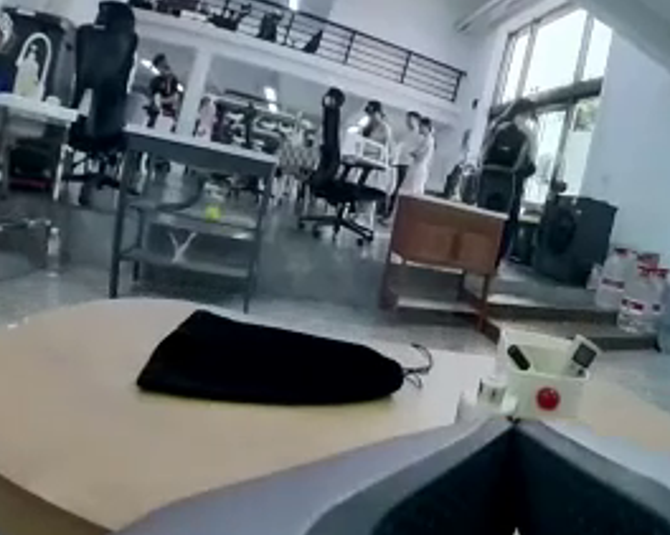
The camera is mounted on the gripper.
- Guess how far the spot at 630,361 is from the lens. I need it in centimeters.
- Roughly 196.6 cm.
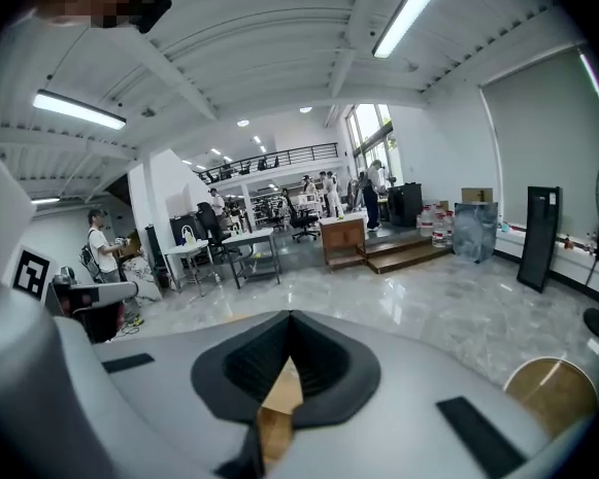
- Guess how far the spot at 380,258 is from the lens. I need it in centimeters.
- Roughly 227.2 cm.
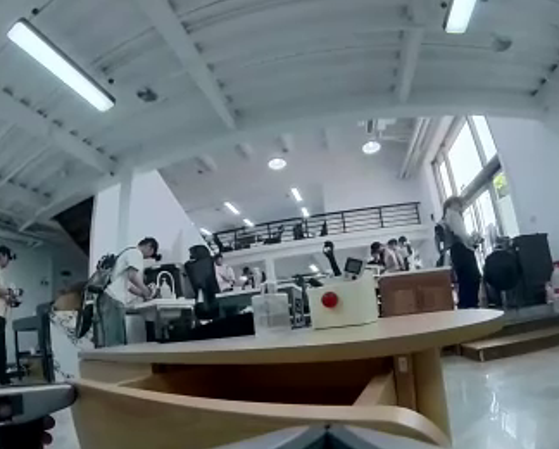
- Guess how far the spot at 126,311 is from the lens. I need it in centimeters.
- Roughly 251.3 cm.
